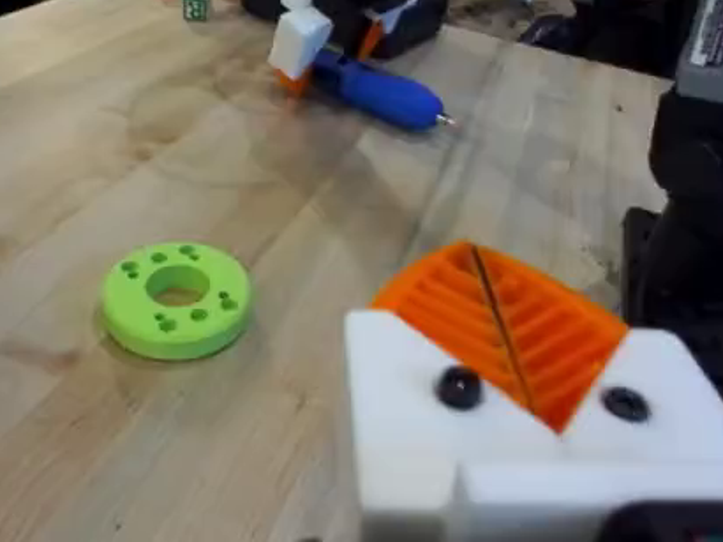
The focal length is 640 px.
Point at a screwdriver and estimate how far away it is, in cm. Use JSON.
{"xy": [387, 94], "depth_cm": 62.1}
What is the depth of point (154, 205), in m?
0.483
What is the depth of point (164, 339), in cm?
35.2
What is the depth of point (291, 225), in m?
0.485
